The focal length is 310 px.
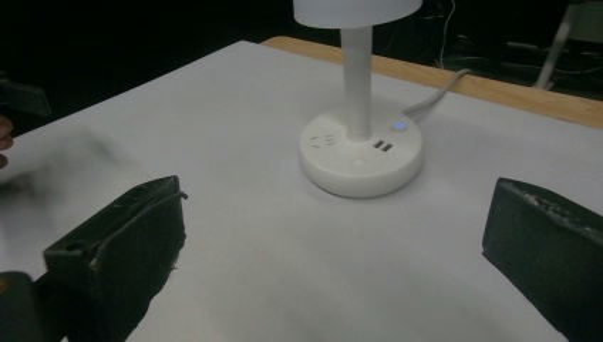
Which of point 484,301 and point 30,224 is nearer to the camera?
point 484,301

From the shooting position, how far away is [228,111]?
41.8 centimetres

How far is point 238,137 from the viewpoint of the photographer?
369mm

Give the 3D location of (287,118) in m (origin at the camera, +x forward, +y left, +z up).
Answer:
(0.387, 0.015, 0.066)

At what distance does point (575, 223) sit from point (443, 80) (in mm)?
452

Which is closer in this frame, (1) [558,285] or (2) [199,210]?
(1) [558,285]

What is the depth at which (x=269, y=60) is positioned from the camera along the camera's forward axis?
0.532 metres

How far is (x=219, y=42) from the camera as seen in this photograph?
71.4cm

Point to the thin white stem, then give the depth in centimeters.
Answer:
(357, 81), 25.0 centimeters

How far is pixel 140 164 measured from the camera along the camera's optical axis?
351 mm

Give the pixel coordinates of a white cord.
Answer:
(440,94)

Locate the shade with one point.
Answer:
(356, 9)

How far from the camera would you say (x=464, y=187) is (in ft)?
0.885

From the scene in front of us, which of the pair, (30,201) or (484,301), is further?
(30,201)

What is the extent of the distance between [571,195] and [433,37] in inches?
68.59

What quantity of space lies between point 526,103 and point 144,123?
19.70 inches

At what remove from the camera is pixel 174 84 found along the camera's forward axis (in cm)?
50.4

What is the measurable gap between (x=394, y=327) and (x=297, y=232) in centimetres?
9.9

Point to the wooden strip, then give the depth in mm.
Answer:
(491, 89), 421 mm

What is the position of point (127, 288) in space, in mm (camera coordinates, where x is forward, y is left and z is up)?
(64, 36, -24)

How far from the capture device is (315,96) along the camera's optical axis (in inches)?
16.59

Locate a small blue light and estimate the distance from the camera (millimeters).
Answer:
(400, 126), 295 millimeters
